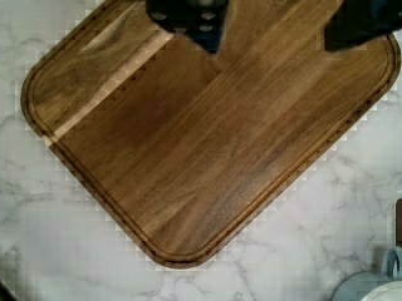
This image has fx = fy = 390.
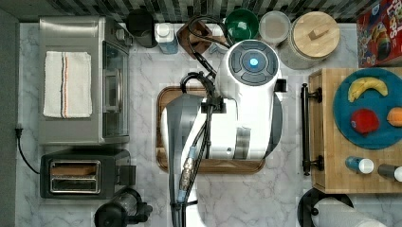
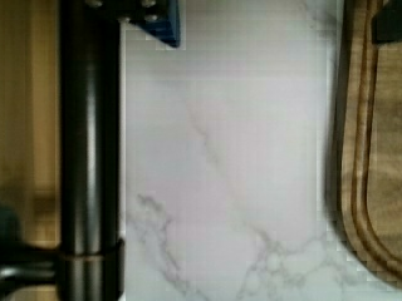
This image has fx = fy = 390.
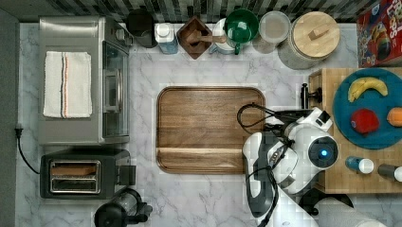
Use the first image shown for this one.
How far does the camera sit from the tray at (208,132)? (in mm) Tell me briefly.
Maybe 454 millimeters.

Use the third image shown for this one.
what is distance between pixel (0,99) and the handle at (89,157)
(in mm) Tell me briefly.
Just about 61 millimeters.

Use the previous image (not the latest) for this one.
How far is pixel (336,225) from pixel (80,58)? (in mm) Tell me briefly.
Roughly 172 millimeters.

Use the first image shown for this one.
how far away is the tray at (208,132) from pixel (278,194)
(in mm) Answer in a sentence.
They're about 109 millimeters apart.

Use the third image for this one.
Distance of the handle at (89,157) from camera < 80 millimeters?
No

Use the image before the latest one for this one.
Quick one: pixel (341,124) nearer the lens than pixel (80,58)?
No

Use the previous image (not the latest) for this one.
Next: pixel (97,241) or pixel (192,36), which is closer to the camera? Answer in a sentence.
Pixel (97,241) is nearer.

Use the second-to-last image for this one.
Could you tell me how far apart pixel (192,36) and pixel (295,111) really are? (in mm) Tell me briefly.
Around 72 millimeters.

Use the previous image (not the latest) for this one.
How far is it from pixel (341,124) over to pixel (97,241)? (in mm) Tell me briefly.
Straight line: 142 millimeters.

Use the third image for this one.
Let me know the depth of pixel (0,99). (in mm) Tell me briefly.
Looks like 166 millimeters.

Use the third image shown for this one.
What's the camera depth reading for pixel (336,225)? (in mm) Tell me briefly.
Roughly 229 millimeters.

